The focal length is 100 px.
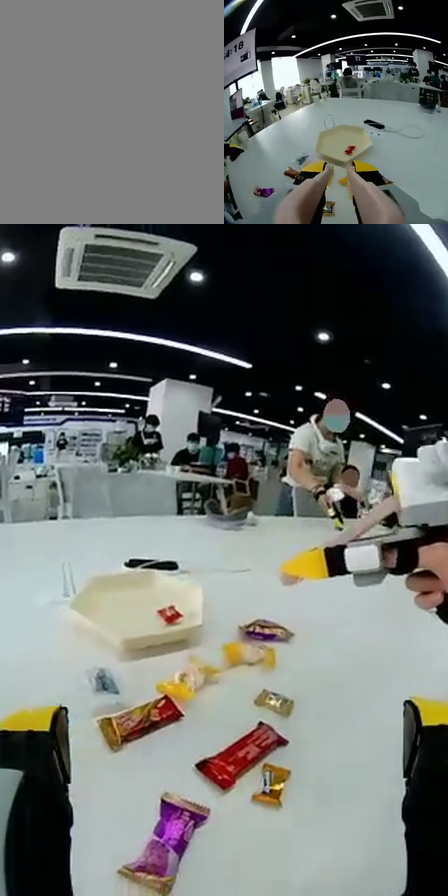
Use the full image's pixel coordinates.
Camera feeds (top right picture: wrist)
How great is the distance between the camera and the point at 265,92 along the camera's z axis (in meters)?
3.822

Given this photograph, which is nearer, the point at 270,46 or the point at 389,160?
the point at 389,160

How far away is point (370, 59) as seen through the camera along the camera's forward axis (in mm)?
5601

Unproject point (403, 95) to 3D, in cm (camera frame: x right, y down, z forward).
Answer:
(70.2, -17.5, 84.3)

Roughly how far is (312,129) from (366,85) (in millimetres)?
2225

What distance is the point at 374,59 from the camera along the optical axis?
5469 mm

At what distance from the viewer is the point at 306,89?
149.83 inches

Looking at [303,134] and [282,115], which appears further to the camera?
[282,115]

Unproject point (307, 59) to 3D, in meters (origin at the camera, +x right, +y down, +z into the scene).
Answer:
(-1.853, -3.366, 5.504)

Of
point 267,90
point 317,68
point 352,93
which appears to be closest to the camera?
point 352,93

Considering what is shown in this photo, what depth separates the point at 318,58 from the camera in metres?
6.148

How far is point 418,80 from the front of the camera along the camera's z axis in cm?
257.4

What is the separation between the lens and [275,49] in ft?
10.185

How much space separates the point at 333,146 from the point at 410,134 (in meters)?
0.351

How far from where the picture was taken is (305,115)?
720mm

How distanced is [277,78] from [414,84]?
578.2cm

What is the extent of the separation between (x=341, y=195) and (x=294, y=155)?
0.241 metres
